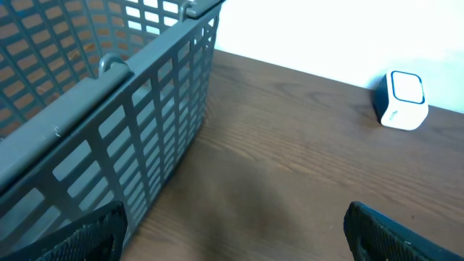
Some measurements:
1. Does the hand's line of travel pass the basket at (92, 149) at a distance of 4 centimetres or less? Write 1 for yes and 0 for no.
0
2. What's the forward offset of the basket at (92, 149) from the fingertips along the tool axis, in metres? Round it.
0.06
